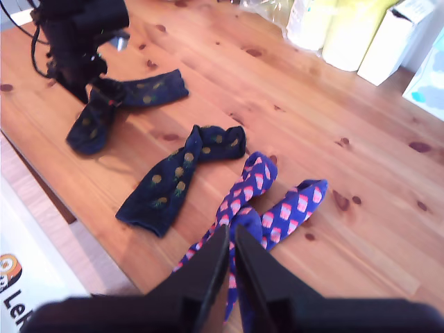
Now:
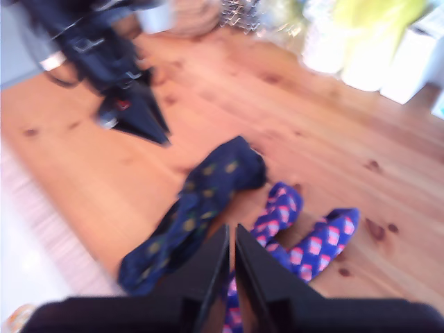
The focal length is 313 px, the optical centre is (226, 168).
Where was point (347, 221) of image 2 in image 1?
[316, 191]
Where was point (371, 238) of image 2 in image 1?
[336, 208]
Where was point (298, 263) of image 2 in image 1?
[269, 226]
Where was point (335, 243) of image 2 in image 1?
[303, 210]
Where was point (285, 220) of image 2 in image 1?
[259, 188]
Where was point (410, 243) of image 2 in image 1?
[370, 214]
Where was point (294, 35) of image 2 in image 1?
[280, 7]
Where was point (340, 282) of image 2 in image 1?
[306, 245]
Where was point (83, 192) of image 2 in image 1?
[61, 151]
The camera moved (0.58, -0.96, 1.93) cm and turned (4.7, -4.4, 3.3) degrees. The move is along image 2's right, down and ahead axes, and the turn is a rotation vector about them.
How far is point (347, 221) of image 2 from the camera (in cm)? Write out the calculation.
Match in image 1: (316, 191)
Lens distortion: small
With the camera's turn undone = (316, 191) rotated by (-4.7, 4.4, -3.3) degrees = (346, 212)
Shift in y = 212 − 221 = -9 px, too small to triangulate
Depth ≈ 42.5 cm
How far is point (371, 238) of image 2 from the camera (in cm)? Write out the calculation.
Match in image 1: (336, 208)
Lens distortion: small
With the camera's turn undone = (336, 208) rotated by (-4.7, 4.4, -3.3) degrees = (369, 229)
Shift in y = 229 − 238 = -9 px, too small to triangulate
Depth ≈ 46.0 cm
